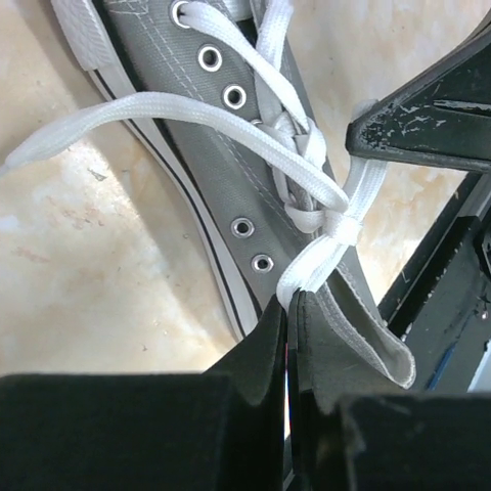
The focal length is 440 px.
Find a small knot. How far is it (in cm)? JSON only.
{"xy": [343, 227], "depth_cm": 15.9}
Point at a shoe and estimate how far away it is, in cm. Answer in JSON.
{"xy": [189, 65], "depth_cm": 15.4}
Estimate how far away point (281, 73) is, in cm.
17.0
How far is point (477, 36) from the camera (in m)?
0.174
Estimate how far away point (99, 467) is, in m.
0.030
